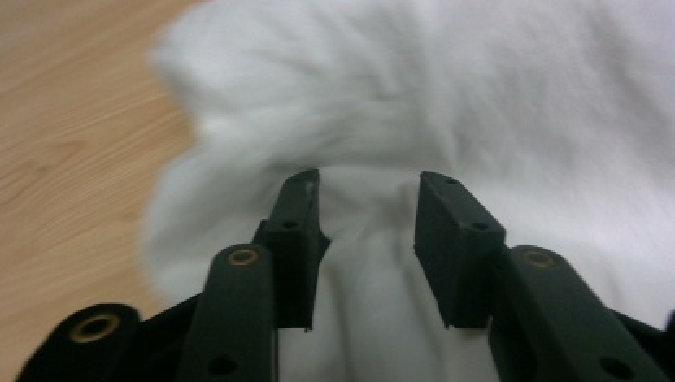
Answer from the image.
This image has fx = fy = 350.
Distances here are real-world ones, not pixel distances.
distance from pixel x=662, y=36 to pixel x=587, y=122? Answer: 4.4 centimeters
please estimate depth for pixel x=657, y=57 Answer: 12.7 centimeters
Where along the depth axis is pixel x=340, y=176, counting from the camera? Answer: 11.9 centimeters
How far is pixel x=587, y=122 from me, looking through this camera? Answer: 12.7 centimeters
